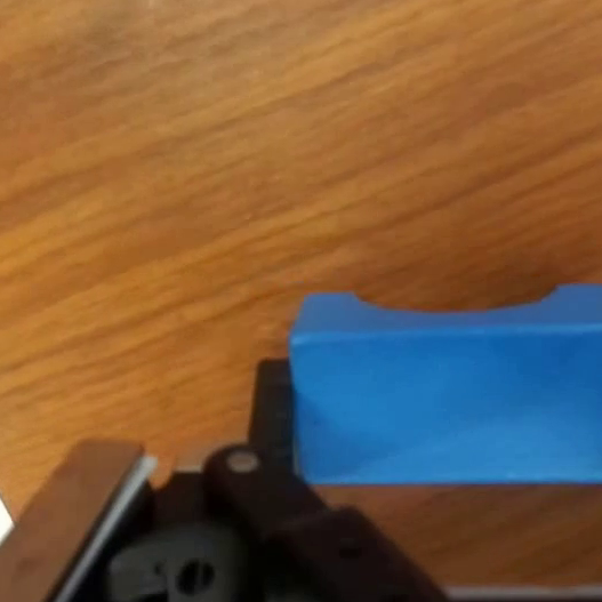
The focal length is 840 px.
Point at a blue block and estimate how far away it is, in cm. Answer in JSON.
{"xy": [482, 398], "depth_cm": 14.9}
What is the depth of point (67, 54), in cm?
18.6
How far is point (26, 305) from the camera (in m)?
0.20
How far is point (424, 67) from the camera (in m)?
0.18
